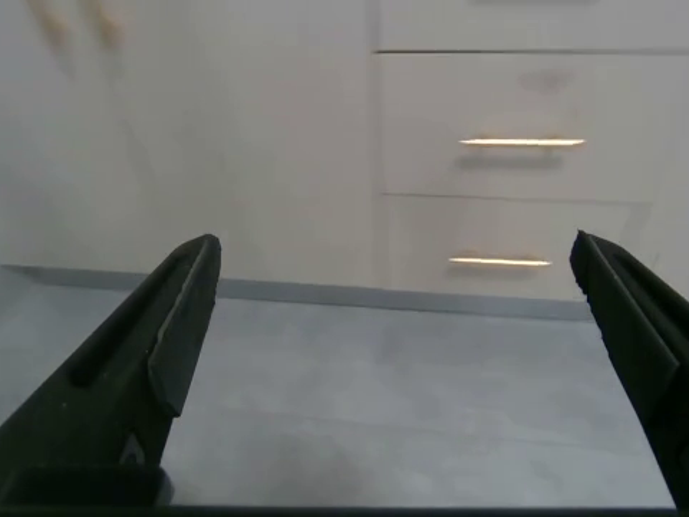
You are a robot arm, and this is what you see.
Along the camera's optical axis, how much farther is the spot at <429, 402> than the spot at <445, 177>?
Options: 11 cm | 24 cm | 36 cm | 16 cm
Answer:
11 cm
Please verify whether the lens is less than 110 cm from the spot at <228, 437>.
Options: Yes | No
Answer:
Yes
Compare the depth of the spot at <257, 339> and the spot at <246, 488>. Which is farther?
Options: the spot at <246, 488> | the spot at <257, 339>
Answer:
the spot at <257, 339>
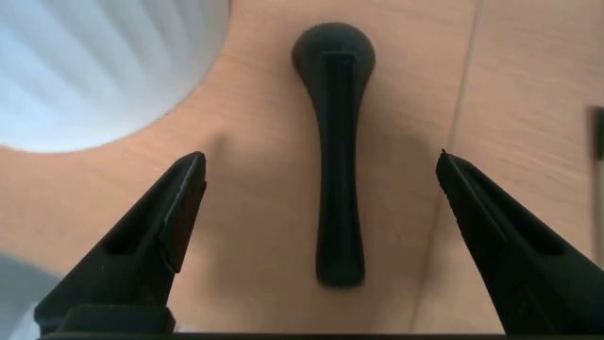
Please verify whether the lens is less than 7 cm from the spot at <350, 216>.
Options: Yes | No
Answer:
No
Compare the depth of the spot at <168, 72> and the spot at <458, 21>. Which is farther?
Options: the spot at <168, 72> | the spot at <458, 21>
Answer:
the spot at <458, 21>
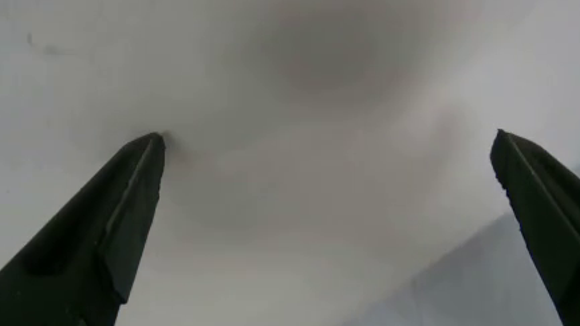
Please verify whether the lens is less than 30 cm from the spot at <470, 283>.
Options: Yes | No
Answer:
No
